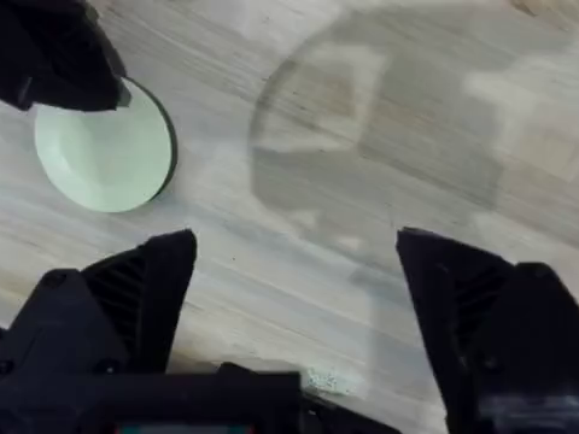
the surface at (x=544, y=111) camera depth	32.6 centimetres.
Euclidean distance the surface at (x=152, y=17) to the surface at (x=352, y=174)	19.5 centimetres.
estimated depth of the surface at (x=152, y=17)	33.1 centimetres.
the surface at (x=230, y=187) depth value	37.4 centimetres.
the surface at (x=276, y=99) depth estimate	34.4 centimetres.
